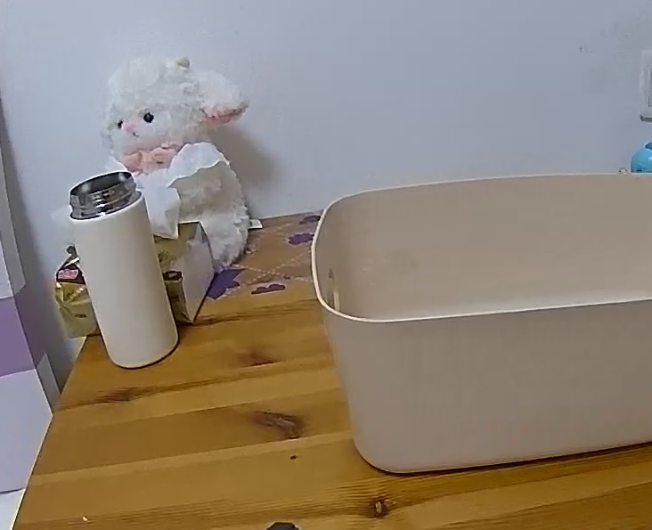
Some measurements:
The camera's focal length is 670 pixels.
Question: In this image, which is closer: the surface at (550, 383) or the surface at (387, 146)?
Answer: surface at (550, 383)

Question: Estimate how far from the lens the surface at (621, 36) is. (in cm) Just the number.
Answer: 75.3

Question: Estimate the distance from the camera to the surface at (443, 42). (in cm) Just the number.
Answer: 75.3

Question: Please tell me the depth of the surface at (358, 247) as seen from the camera. (in cm) Just the number.
Answer: 51.7

Question: Please estimate how far the surface at (358, 247) lies from the surface at (621, 36). (in cm) Just the number.
Answer: 49.9

Question: Between the surface at (472, 354) and the surface at (249, 428), which is at greater depth?
Answer: surface at (249, 428)

